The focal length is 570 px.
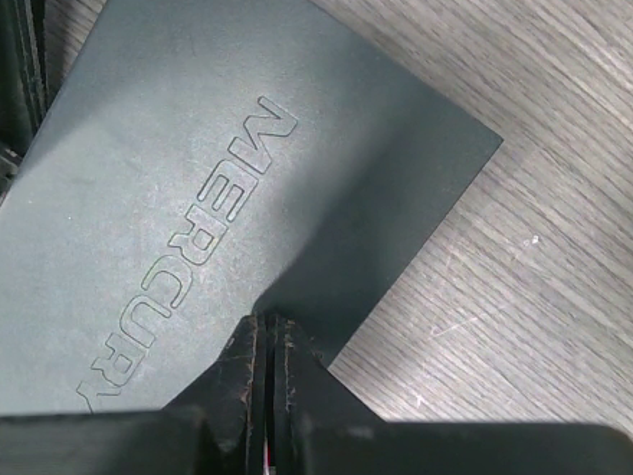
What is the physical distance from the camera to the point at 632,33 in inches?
6.19

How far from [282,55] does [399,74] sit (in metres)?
0.028

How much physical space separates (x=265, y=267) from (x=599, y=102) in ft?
0.336

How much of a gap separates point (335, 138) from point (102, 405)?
0.100 m

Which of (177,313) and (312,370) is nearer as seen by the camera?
(312,370)

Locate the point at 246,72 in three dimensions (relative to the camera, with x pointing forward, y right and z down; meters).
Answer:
(0.139, -0.017, -0.040)

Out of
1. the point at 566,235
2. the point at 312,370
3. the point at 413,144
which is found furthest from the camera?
the point at 566,235

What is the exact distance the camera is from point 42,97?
5.97 inches

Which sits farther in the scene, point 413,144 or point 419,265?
point 419,265

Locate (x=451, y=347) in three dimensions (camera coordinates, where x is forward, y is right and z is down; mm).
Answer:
(176, 41, 34)

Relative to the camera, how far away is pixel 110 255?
149 millimetres

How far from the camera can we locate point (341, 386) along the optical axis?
96 mm

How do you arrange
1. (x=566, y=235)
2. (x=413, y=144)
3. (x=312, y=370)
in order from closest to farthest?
(x=312, y=370)
(x=413, y=144)
(x=566, y=235)

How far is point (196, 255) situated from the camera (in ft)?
0.486

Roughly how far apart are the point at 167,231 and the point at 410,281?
0.074 meters

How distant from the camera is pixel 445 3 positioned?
0.519 feet

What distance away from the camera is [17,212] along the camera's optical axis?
0.148 meters

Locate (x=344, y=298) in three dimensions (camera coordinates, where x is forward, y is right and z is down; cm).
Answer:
(14.8, 0.7, 1.6)

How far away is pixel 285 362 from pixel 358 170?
0.183 ft

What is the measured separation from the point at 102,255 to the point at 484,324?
0.114 meters

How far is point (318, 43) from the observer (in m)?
0.137

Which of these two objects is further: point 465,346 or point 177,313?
point 465,346

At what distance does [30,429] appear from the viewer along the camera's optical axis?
33 millimetres
